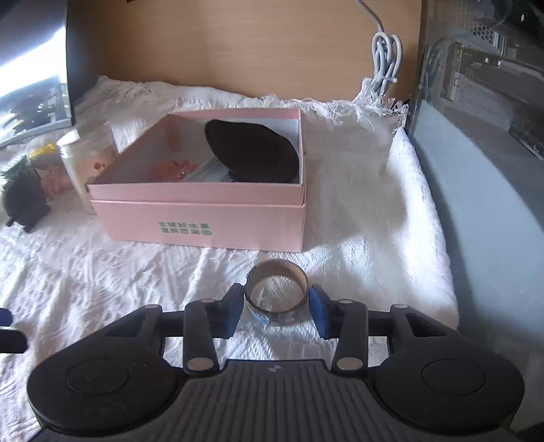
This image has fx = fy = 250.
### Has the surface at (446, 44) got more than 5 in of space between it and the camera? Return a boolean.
true

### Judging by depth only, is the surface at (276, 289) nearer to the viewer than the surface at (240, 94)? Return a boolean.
true

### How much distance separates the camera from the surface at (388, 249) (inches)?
8.4 in

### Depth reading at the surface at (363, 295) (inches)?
7.1 in

